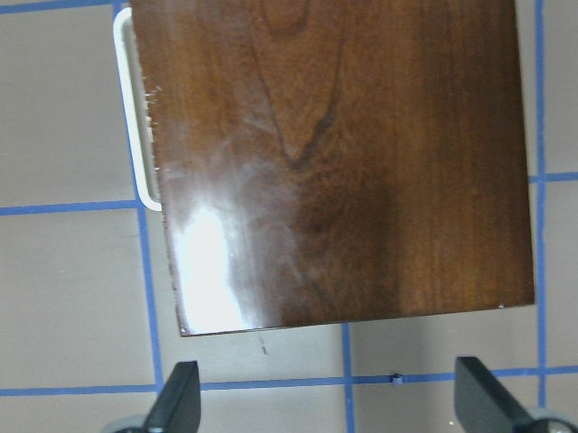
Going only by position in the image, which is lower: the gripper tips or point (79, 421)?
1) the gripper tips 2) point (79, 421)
2) point (79, 421)
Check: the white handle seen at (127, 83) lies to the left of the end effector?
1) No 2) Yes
2) Yes
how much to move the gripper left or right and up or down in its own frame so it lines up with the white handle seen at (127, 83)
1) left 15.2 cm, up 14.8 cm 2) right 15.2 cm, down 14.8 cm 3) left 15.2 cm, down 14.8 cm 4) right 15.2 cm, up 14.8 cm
1) left 15.2 cm, up 14.8 cm
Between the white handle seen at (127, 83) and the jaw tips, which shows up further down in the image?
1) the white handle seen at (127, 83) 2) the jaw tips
2) the jaw tips
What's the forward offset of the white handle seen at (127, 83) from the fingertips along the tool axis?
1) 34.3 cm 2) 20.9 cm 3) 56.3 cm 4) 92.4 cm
2) 20.9 cm
